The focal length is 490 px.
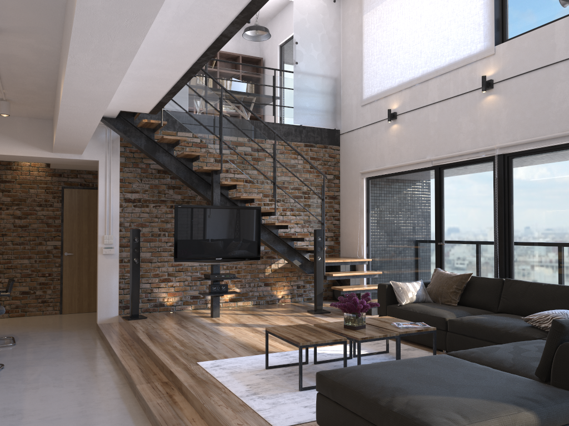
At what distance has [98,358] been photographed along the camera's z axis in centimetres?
531

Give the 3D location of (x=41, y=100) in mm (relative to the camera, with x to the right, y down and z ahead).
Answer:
(-2760, -1370, 5594)

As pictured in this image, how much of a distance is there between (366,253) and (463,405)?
18.8ft

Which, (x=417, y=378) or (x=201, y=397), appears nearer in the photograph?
(x=417, y=378)

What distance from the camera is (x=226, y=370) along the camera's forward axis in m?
4.10

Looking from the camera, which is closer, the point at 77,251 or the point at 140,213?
the point at 140,213

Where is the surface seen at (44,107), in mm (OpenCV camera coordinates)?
(-2886, -1362, 5917)

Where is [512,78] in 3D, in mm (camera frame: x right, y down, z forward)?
(2524, -1575, 5452)

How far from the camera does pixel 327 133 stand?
8.47m

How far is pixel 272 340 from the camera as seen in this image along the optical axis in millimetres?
5285

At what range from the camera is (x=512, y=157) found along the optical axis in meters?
5.52

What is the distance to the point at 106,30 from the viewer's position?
8.49ft

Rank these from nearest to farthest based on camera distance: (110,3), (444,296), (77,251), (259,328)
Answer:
(110,3), (444,296), (259,328), (77,251)

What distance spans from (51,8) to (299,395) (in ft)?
10.3

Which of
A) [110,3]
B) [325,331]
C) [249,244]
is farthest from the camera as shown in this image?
[249,244]

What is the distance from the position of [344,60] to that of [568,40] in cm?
415

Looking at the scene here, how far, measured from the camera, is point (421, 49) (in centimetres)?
675

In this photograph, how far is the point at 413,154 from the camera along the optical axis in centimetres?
689

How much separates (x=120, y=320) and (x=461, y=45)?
18.8 ft

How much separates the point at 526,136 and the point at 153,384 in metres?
4.49

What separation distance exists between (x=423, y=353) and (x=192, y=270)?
12.6 ft

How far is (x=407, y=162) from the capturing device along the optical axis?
22.8 feet

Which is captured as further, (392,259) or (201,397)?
(392,259)
